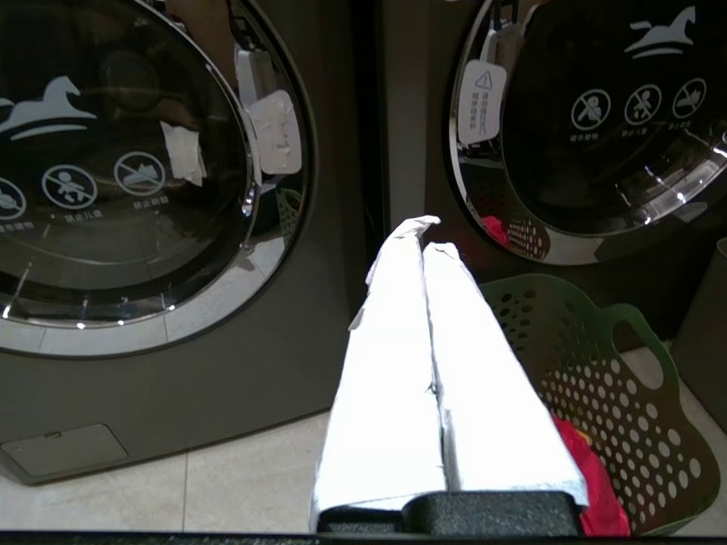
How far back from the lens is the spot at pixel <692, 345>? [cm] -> About 91.4 centimetres from the camera.
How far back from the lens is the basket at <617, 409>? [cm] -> About 68.8 centimetres from the camera.
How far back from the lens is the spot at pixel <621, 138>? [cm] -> About 67.2 centimetres from the camera.
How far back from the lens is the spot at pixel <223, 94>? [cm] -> About 54.2 centimetres from the camera.
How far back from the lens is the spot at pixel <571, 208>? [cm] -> About 73.5 centimetres from the camera.
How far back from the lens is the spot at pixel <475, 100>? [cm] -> About 58.8 centimetres from the camera.
